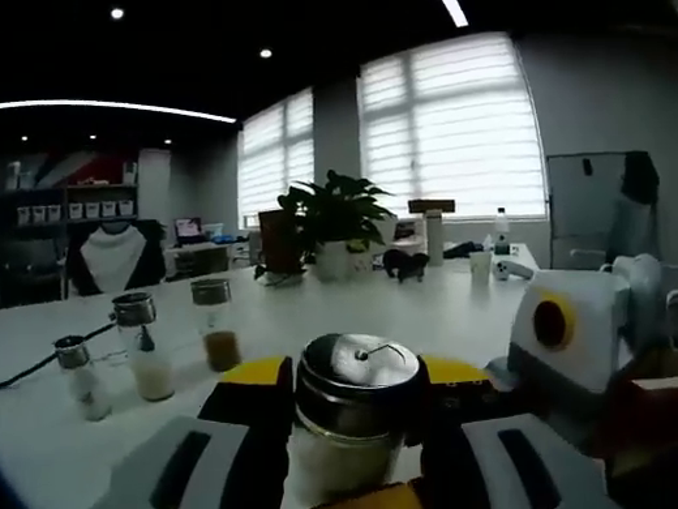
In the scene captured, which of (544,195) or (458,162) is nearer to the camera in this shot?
(544,195)

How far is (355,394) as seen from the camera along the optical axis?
8.8 centimetres

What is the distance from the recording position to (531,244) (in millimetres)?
1763

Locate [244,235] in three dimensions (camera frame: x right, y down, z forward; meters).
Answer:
(-1.483, -0.282, 4.115)

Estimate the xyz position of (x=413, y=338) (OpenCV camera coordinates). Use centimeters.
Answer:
(12.0, 13.8, 42.1)

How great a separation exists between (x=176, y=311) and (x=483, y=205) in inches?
87.32

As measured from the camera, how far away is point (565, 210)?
136.5 cm

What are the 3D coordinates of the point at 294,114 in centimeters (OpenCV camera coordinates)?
(-61.0, -181.2, 321.3)

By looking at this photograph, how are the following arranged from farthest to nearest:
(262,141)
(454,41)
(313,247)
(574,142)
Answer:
(262,141) → (454,41) → (574,142) → (313,247)

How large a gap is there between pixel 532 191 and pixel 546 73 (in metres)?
1.048

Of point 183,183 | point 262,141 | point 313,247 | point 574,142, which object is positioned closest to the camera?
point 313,247

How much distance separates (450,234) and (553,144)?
46.76 inches

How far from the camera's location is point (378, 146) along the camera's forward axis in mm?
2550

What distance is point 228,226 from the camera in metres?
4.386

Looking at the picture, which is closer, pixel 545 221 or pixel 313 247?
pixel 313 247

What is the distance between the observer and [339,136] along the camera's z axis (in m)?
2.762

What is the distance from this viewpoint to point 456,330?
423 mm

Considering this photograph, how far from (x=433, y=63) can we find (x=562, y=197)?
1722 mm

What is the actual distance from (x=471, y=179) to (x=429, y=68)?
1177 mm

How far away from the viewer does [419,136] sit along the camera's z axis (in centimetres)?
227.8

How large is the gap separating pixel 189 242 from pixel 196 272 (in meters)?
0.795

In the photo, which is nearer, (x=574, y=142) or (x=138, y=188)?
(x=574, y=142)

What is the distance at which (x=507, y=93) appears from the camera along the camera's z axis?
5.542 feet
